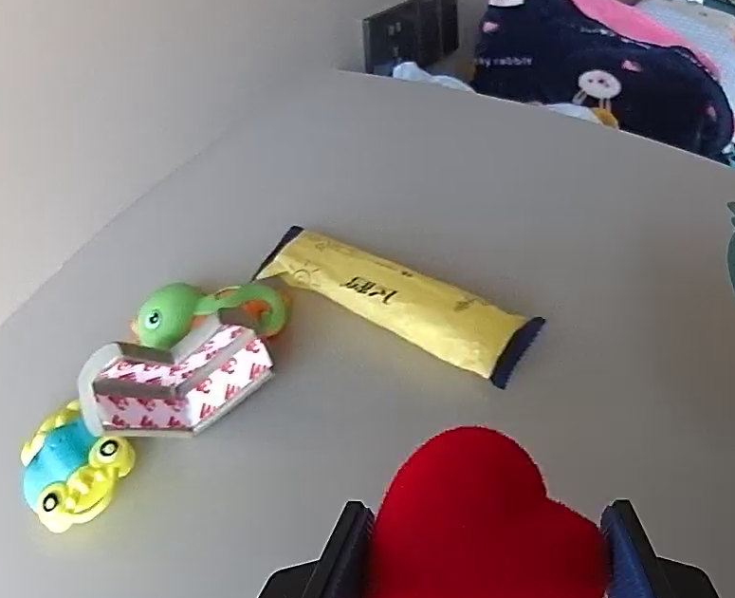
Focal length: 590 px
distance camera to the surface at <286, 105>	484 mm
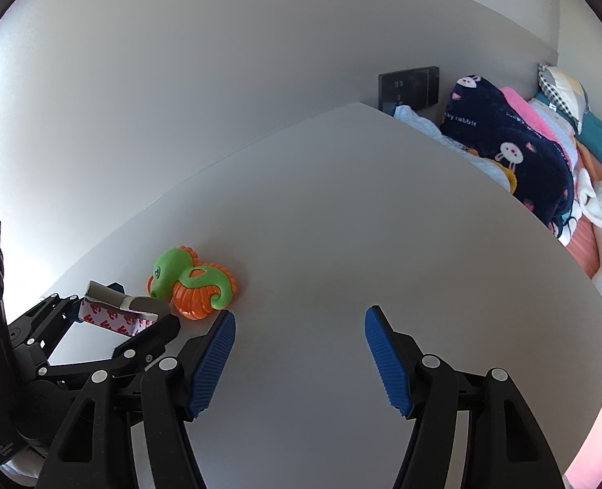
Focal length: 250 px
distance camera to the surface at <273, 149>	287 mm
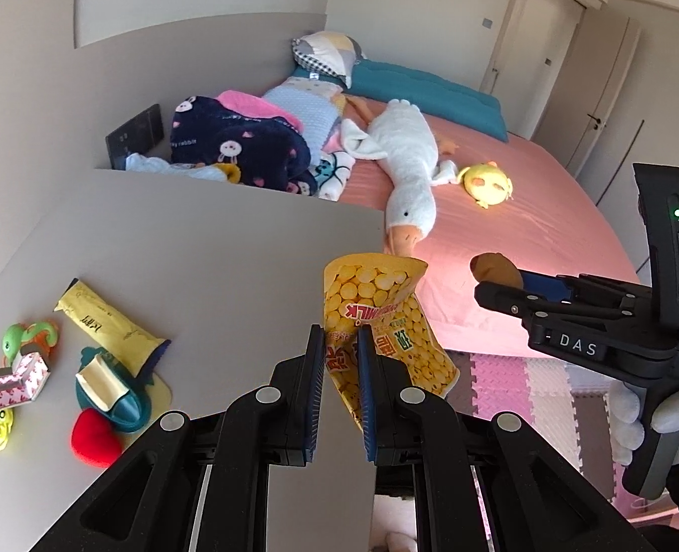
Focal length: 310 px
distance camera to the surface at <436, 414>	69 mm
